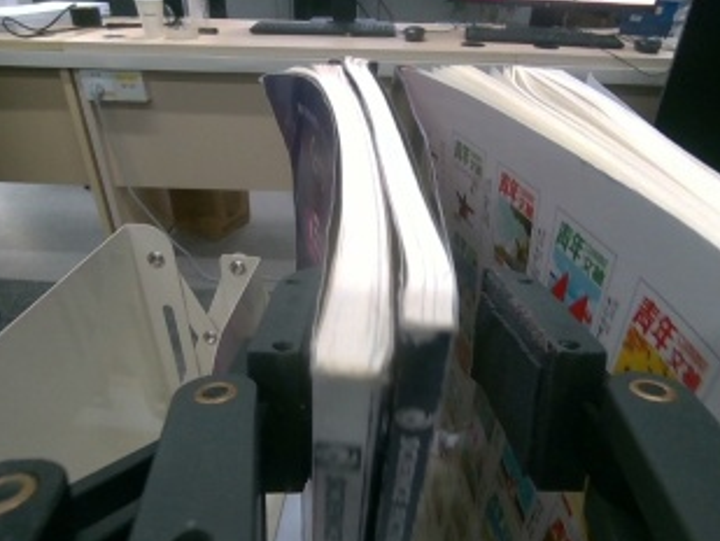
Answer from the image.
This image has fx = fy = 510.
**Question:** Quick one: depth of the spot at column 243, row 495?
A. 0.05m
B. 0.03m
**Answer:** A. 0.05m

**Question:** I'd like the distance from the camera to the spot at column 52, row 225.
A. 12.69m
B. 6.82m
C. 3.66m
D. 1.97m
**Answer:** D. 1.97m

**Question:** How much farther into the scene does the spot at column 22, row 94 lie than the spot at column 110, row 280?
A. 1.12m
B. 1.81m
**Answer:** A. 1.12m

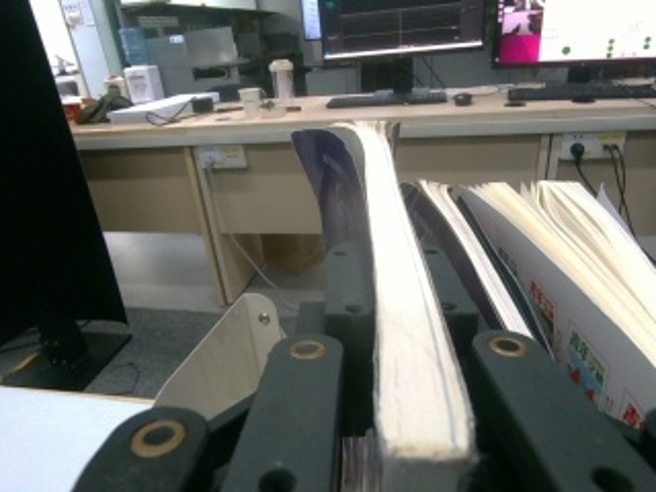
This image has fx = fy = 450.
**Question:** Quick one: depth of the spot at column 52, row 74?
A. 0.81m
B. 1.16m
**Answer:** B. 1.16m

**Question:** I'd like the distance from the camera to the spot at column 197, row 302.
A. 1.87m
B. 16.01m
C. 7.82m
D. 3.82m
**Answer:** A. 1.87m

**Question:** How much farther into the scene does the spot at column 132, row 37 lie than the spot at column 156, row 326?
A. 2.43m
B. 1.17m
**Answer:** A. 2.43m

